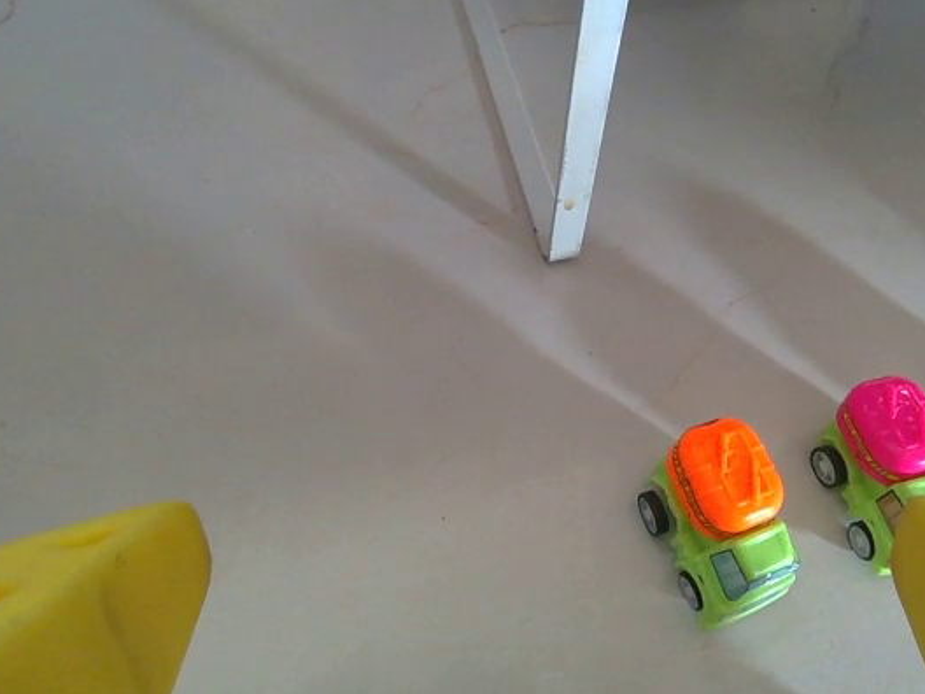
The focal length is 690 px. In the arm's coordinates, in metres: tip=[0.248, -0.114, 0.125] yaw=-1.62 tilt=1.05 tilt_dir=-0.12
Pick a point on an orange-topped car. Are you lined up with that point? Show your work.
Orange-topped car: pixel (726, 516)
Going straight down, the gripper lands at: (498, 638)
Error right in the image: about 0.056 m
Error up in the image: about 0.025 m
Image right, in the arm's axes = (cos(yaw), sin(yaw)) = (cos(-1.62), sin(-1.62)) = (-0.049, -0.999)
Image up, in the arm's axes = (-sin(yaw), cos(yaw)) = (0.999, -0.049)
Move = error right * image right + error up * image up = 0.056 * (-0.049, -0.999) + 0.025 * (0.999, -0.049) = (0.022, -0.057) m
Goal = tip + move = (0.248, -0.114) + (0.022, -0.057) = (0.270, -0.171) m
Distance to move = sqrt(0.022^2 + (-0.057)^2) = 0.061 m
Lined up (within 0.02 m)? 0.061 >= 0.02, so no
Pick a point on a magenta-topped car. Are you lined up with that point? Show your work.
Magenta-topped car: pixel (890, 453)
Going straight down, the gripper lands at: (498, 638)
Error right in the image: about 0.107 m
Error up in the image: about 0.043 m
Image right, in the arm's axes = (cos(yaw), sin(yaw)) = (cos(-1.62), sin(-1.62)) = (-0.049, -0.999)
Image up, in the arm's axes = (-sin(yaw), cos(yaw)) = (0.999, -0.049)
Move = error right * image right + error up * image up = 0.107 * (-0.049, -0.999) + 0.043 * (0.999, -0.049) = (0.038, -0.109) m
Goal = tip + move = (0.248, -0.114) + (0.038, -0.109) = (0.286, -0.223) m
Distance to move = sqrt(0.038^2 + (-0.109)^2) = 0.115 m
Lined up (within 0.02 m)? 0.115 >= 0.02, so no
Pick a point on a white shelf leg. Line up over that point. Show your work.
White shelf leg: pixel (591, 51)
Going straight down, the gripper lands at: (498, 638)
Error right in the image: about 0.014 m
Error up in the image: about 0.122 m
Image right, in the arm's axes = (cos(yaw), sin(yaw)) = (cos(-1.62), sin(-1.62)) = (-0.049, -0.999)
Image up, in the arm's axes = (-sin(yaw), cos(yaw)) = (0.999, -0.049)
Move = error right * image right + error up * image up = 0.014 * (-0.049, -0.999) + 0.122 * (0.999, -0.049) = (0.121, -0.020) m
Goal = tip + move = (0.248, -0.114) + (0.121, -0.020) = (0.369, -0.134) m
Distance to move = sqrt(0.121^2 + (-0.020)^2) = 0.123 m
Lined up before the move (within 0.02 m)? 0.123 >= 0.02, so no
